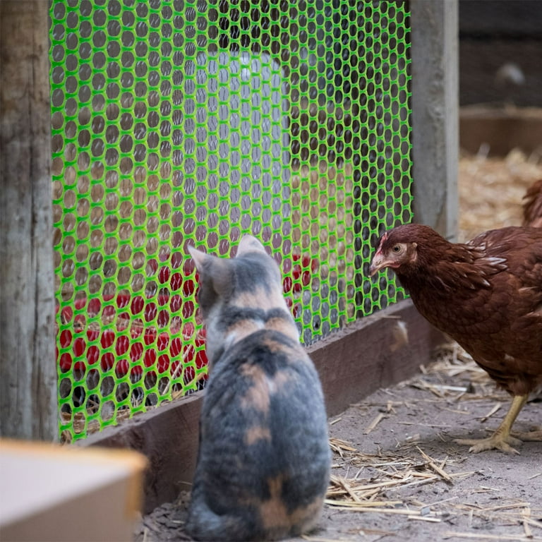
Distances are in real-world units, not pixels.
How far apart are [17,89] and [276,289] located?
94cm

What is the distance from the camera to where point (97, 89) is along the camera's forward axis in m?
2.56

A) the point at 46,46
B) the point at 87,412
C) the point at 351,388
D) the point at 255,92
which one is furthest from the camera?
the point at 351,388

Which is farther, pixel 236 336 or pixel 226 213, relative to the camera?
pixel 226 213

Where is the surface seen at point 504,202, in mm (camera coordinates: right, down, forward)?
(1864, -550, 7117)

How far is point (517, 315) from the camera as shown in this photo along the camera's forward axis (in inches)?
133

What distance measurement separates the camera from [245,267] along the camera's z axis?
263 centimetres

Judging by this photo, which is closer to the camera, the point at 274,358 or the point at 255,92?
the point at 274,358

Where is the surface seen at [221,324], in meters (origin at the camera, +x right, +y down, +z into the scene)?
(-0.15, 0.16, 2.61)

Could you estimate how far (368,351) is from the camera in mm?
4043

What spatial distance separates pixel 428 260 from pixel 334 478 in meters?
0.91

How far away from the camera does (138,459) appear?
5.78 ft

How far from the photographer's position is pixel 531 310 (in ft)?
11.1

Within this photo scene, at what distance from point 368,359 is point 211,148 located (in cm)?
144

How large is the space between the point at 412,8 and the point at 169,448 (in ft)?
8.52

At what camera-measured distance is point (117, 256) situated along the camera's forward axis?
2.73 m

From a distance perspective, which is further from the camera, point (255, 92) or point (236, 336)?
point (255, 92)

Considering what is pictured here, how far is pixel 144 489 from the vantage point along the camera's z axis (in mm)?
2711

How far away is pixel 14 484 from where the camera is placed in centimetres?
160

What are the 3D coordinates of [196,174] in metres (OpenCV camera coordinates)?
(-0.25, -0.33, 3.01)

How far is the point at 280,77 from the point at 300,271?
2.52 feet

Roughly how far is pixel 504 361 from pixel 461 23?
6475 millimetres

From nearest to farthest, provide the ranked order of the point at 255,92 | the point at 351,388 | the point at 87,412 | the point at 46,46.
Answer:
the point at 46,46 → the point at 87,412 → the point at 255,92 → the point at 351,388
